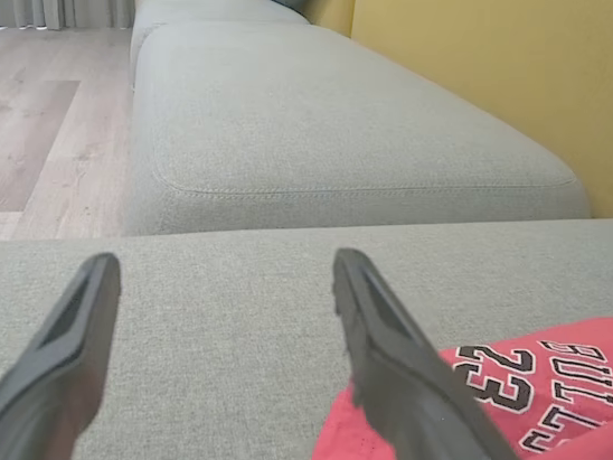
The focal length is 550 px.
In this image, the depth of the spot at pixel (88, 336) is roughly 8.0 cm.
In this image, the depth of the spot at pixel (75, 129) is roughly 166.7 cm.
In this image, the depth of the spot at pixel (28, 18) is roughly 321.6 cm.
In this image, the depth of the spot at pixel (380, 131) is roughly 71.8 cm.
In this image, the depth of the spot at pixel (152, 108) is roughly 82.3 cm.
